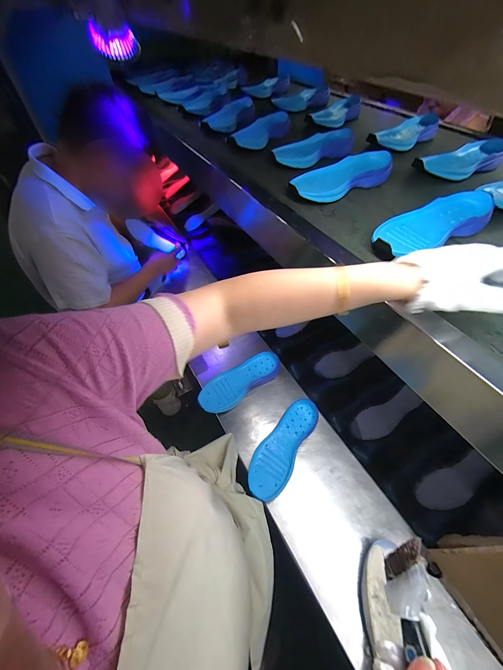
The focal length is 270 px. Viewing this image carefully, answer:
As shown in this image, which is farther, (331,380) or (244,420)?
(331,380)

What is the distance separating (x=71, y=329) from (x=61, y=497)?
113 mm

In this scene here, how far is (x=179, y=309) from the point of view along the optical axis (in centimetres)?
26.4

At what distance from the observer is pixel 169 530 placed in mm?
221

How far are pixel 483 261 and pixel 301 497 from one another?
1.844ft

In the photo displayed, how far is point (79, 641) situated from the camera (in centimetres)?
16.3

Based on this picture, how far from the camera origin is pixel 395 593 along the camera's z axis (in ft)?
0.755

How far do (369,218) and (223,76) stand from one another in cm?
122.7

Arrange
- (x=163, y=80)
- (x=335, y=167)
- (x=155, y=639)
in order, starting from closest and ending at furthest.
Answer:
1. (x=155, y=639)
2. (x=335, y=167)
3. (x=163, y=80)

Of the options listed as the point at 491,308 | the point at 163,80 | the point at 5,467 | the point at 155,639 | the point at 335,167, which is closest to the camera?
the point at 5,467

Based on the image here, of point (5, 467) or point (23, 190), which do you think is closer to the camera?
point (5, 467)

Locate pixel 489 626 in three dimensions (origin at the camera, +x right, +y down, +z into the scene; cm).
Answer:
(40.3, 49.4, 45.0)

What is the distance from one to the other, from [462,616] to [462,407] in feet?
1.259

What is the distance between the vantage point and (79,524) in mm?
180

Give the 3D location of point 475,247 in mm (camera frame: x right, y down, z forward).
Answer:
(259, -102, 308)

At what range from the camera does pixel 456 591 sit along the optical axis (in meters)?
0.487

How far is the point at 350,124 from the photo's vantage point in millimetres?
915

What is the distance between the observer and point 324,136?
2.263ft

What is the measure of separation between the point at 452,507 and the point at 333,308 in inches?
24.44

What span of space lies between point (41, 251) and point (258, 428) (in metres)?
0.760

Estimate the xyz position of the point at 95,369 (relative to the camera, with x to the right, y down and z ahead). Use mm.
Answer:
(-117, 26, 201)

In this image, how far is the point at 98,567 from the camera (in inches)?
6.87

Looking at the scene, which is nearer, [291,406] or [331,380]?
[291,406]
